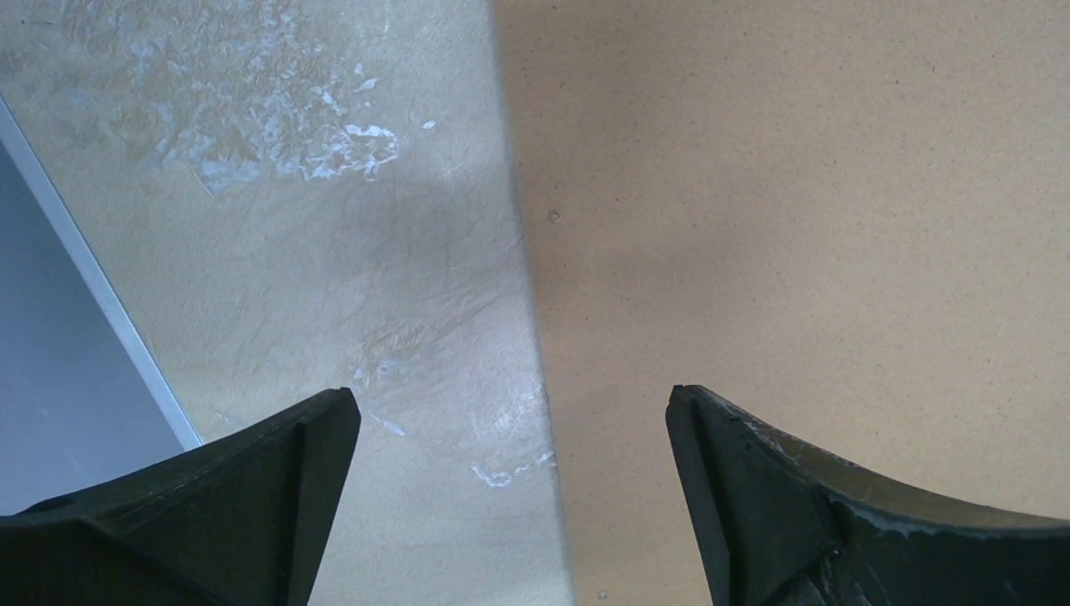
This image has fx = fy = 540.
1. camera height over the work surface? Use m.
0.208 meters.
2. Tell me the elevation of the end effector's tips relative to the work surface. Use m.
0.071 meters.
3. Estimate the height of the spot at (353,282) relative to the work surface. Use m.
0.000 meters.
